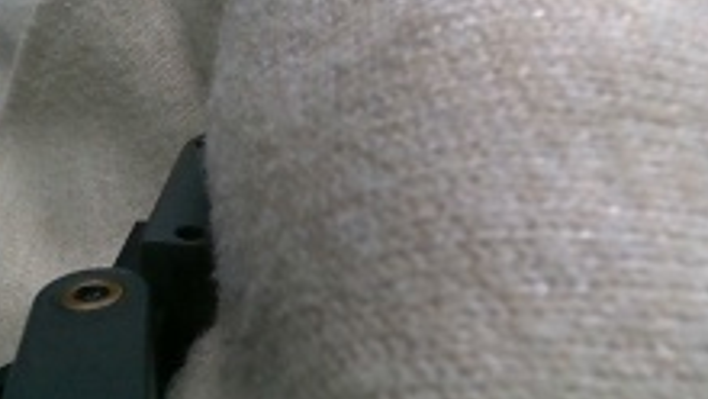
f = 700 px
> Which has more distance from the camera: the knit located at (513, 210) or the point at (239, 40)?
Farther: the point at (239, 40)
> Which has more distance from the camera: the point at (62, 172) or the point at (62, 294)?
Farther: the point at (62, 172)
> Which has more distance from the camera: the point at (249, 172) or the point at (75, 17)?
Farther: the point at (75, 17)
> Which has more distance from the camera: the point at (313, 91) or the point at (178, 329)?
Farther: the point at (178, 329)
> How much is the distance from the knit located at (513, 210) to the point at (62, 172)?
It's about 10.0 centimetres.
